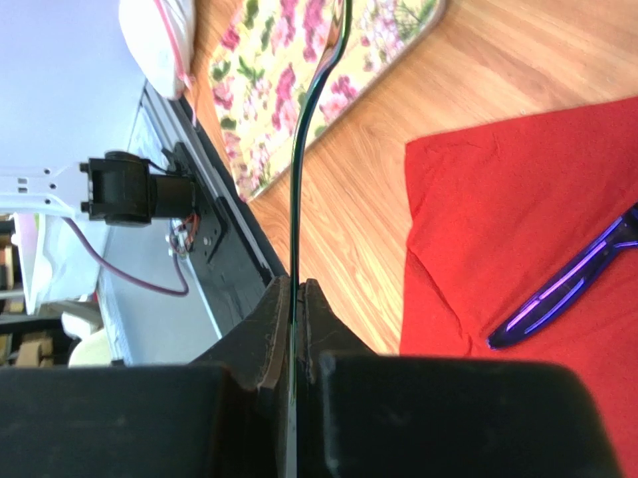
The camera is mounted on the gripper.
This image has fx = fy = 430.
<question>Along the viewing direction, how far away is the knife @ [611, 249]? A rough figure will do. Tell me briefly.</question>
<answer>From the lens, the knife @ [611, 249] is about 0.23m away.</answer>
<question>depth of the point at [166, 43]
A rough figure will do. Tell me briefly.</question>
<answer>The point at [166, 43] lies at roughly 0.58m from the camera.</answer>
<question>What depth would a depth sensor at the camera report for the point at [610, 372]? A rough figure will do. Tell me briefly.</question>
<answer>Measured from the camera, the point at [610, 372] is 0.23m away.</answer>
<question>Find the depth of the point at [490, 315]. A rough figure will do. Use a full sentence.</question>
<answer>The camera sees the point at [490, 315] at a depth of 0.28m.</answer>
<question>Please tell me the depth of the point at [183, 93] as seen from the camera. A rough figure will do. Tell me briefly.</question>
<answer>The scene depth at the point at [183, 93] is 0.65m.</answer>
<question>what is distance of the point at [474, 141] to the camera
A rough figure will do. Tell me briefly.</question>
<answer>The scene depth at the point at [474, 141] is 0.29m.</answer>
<question>What's the camera depth reading for the point at [183, 457]? A rough figure will do. Tell me briefly.</question>
<answer>The depth of the point at [183, 457] is 0.03m.</answer>
